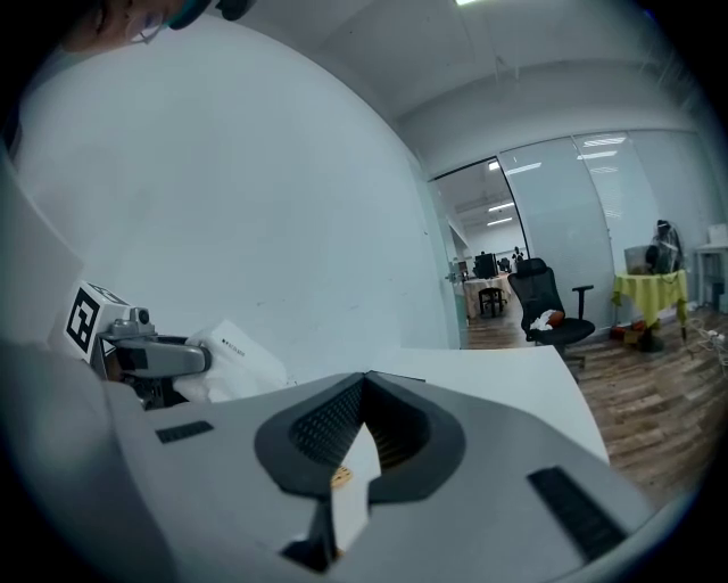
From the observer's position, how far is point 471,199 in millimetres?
3059

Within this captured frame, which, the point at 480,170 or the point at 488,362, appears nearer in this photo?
the point at 488,362

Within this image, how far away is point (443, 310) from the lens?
4.348 ft

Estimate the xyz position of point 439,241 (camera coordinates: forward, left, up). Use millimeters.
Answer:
(1410, -654, 412)

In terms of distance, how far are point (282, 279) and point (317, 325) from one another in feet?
0.483

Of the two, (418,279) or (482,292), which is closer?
(418,279)

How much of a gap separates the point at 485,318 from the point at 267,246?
3524mm

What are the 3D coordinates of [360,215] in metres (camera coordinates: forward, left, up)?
(0.663, 0.021, 0.296)

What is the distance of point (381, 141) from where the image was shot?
1031 millimetres

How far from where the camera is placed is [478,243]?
3264 mm

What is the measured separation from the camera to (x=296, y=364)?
0.368 meters

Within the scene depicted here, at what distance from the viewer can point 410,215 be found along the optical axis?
1114 mm

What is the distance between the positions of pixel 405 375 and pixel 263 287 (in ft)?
1.550

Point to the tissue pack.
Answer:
(236, 353)

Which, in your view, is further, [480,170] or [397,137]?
[480,170]

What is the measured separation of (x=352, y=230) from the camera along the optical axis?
609 mm

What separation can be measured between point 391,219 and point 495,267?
2715mm

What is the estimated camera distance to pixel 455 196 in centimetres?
317.3
